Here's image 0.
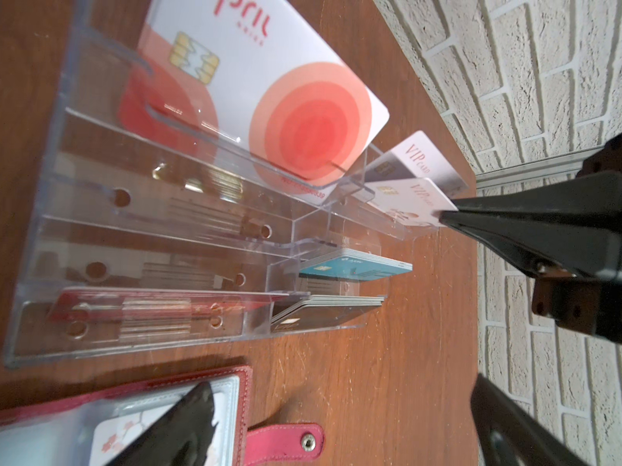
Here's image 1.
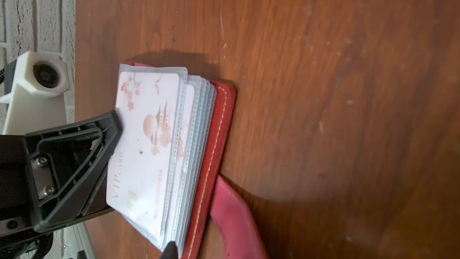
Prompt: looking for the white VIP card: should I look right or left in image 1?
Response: left

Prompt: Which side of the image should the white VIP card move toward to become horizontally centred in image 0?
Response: left

